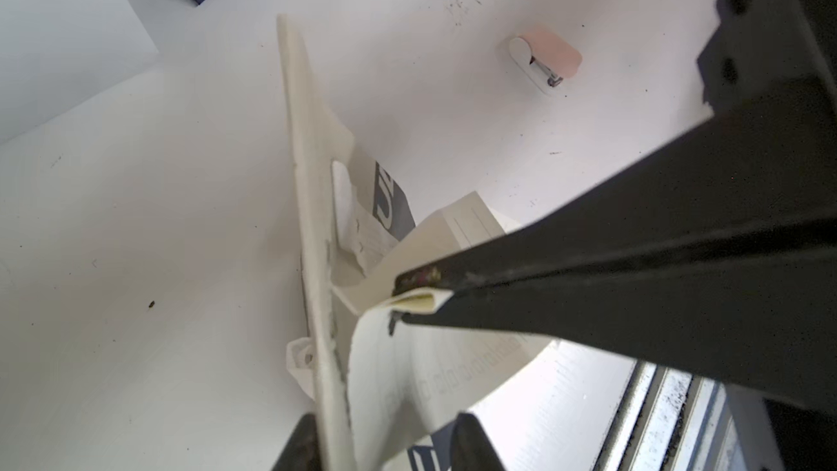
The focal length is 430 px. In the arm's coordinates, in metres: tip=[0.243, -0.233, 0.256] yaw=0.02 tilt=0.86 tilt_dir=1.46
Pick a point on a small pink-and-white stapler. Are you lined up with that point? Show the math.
Small pink-and-white stapler: at (547, 59)
Spot straight below the gripper: (383, 430)
Error right in the picture ≈ 0.190 m
Error up in the picture ≈ 0.281 m
Picture right, in the arm's axes = (cos(yaw), sin(yaw)) = (cos(0.02), sin(0.02)) = (1.000, 0.020)
Picture up, in the arm's axes = (-sin(yaw), cos(yaw)) = (-0.020, 1.000)
Move = error right · picture right + error up · picture up = 0.190 · (1.000, 0.020) + 0.281 · (-0.020, 1.000) = (0.184, 0.285) m
Target = tip + move = (0.243, -0.233) + (0.184, 0.285) = (0.427, 0.052) m
Distance to move = √(0.184² + 0.285²) = 0.339 m
Lined up (within 0.02 m)? 0.339 ≥ 0.02, so no
